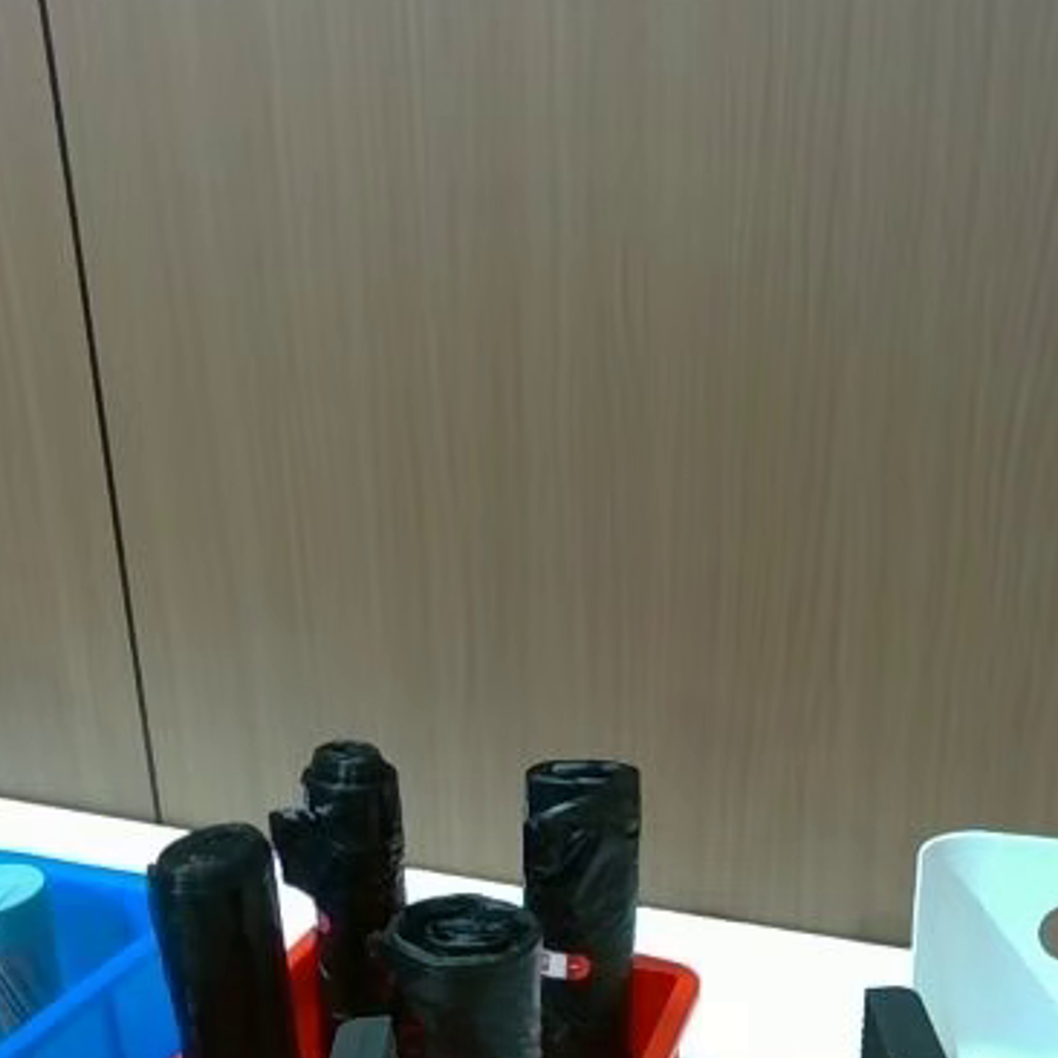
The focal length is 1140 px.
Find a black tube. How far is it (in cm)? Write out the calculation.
Position in the image: (215, 880)
Edges: (176, 1014), (291, 1003)
Span in pixels = √((291 - 176)² + (1014 - 1003)²) = 116 px
True span ≈ 3.8 cm
Depth = focal length × true span / span in pixels = 1140 × 3.8 / 116 = 37.3 cm
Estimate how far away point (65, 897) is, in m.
0.554
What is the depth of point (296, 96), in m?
0.579
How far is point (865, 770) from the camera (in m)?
0.599
